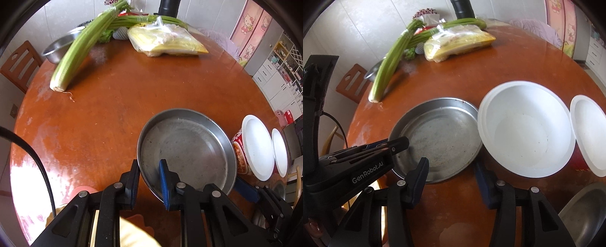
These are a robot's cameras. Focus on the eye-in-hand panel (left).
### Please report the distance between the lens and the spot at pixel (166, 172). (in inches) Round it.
Depth: 4 inches.

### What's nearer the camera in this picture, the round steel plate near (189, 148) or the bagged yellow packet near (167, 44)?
That's the round steel plate.

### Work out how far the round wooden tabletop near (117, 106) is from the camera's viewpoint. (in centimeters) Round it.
Looks like 18 centimeters.

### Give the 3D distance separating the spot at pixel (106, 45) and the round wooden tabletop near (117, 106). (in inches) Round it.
Looks like 10 inches.

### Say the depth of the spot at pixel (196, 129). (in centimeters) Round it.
Depth: 16 centimeters.

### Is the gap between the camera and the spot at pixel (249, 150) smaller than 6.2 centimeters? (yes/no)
No.

